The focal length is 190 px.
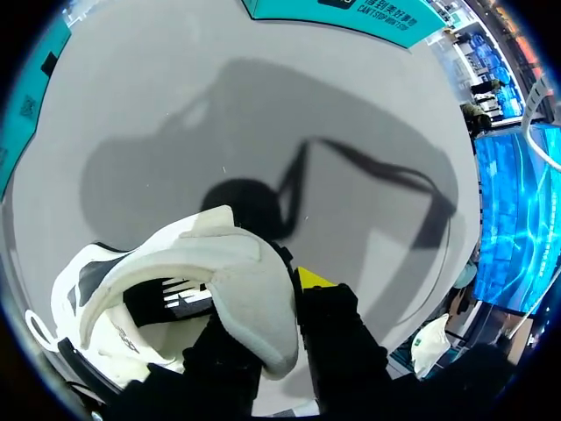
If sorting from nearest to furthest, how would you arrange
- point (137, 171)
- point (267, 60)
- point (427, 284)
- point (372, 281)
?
point (137, 171)
point (267, 60)
point (372, 281)
point (427, 284)

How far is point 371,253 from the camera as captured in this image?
0.200 metres

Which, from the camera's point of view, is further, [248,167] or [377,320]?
[377,320]

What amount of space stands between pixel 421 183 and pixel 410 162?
41 mm

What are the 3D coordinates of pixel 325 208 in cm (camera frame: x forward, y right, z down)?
(18.1, 4.3, 0.6)

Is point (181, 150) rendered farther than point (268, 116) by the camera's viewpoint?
No

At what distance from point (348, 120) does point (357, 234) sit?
13.0 cm

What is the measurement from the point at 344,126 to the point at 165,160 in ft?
0.608

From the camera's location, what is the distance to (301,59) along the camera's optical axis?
0.564ft

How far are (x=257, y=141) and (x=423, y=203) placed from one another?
0.859ft

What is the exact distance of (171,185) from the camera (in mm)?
141

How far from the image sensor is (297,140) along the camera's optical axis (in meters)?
0.172

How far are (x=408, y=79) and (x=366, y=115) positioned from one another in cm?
18.2

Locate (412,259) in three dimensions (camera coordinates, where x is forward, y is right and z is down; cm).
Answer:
(22.7, 20.1, 8.8)

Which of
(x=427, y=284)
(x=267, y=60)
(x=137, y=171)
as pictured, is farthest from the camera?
(x=427, y=284)

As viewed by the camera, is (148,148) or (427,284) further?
(427,284)

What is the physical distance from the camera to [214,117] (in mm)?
150

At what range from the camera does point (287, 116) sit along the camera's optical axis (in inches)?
6.65

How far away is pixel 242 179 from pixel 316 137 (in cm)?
8.5

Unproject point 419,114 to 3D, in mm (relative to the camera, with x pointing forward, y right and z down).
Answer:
(234, 241, -155)

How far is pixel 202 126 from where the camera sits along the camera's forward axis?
14.7 centimetres

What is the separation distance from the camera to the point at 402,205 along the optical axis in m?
0.215

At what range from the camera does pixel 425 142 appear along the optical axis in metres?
0.235
